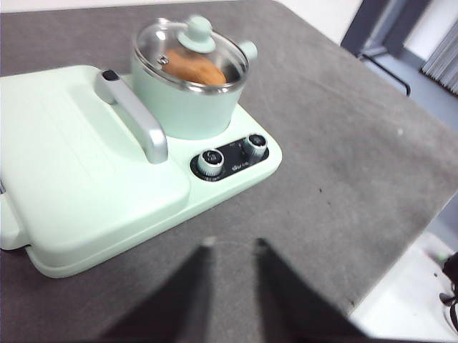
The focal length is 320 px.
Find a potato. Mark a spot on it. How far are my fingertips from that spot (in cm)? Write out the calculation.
Where the fingertips would meet: at (236, 249), depth ≈ 12.3 cm
Potato: at (195, 69), depth ≈ 43.4 cm
Forward = object depth - fingertip depth = 43.4 - 12.3 = 31.1 cm
Right of the fingertips ≈ -5.4 cm
Down from the fingertips ≈ -16.6 cm
Distance = sqrt(forward^2 + right^2 + down^2) = sqrt(31.1^2 + (-5.4)^2 + (-16.6)^2) = 35.7 cm
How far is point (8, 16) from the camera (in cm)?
61.0
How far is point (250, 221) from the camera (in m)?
0.465
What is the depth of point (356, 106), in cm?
76.7
